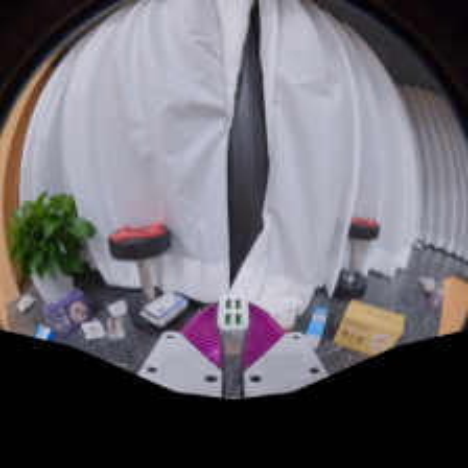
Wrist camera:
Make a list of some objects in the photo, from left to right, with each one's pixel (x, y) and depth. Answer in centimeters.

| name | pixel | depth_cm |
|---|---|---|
| small white packet | [120, 308] | 47.6 |
| black and red stool | [141, 245] | 34.6 |
| white box | [166, 308] | 40.7 |
| blue and white packet | [316, 329] | 36.1 |
| black and red stool | [352, 285] | 52.3 |

